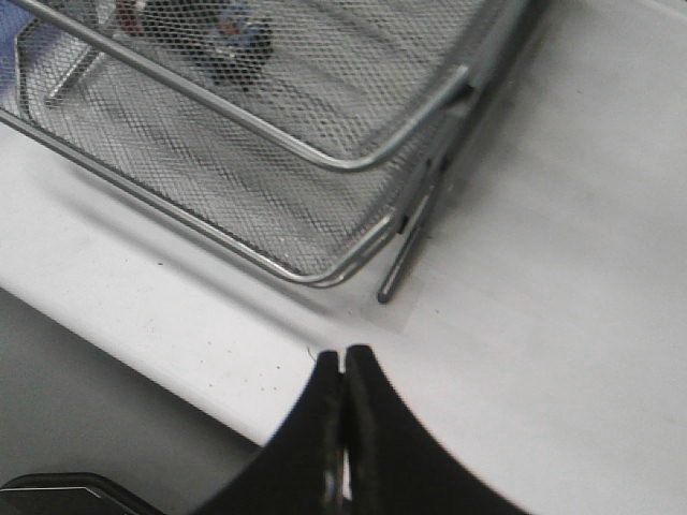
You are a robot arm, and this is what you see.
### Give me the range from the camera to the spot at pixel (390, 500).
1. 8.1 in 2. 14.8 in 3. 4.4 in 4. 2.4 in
4

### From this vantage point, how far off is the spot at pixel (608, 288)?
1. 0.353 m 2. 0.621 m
1

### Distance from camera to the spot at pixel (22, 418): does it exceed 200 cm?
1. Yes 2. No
2

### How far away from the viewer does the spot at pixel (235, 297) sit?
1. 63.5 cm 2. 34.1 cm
2

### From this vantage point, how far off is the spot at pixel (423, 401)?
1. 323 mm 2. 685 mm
1

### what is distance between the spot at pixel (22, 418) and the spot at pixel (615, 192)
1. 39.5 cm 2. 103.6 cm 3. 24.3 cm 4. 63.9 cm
2

